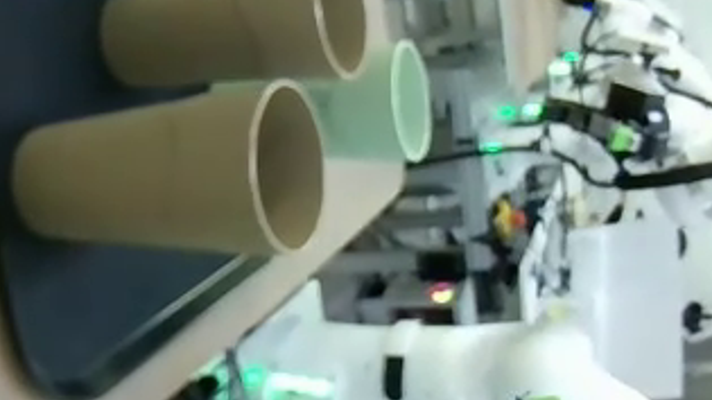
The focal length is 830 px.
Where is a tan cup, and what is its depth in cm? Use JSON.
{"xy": [218, 170], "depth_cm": 37.0}
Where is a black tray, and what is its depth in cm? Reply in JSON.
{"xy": [91, 310], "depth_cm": 50.3}
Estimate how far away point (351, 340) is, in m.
0.97
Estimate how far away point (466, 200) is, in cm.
223.7
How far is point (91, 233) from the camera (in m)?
0.43
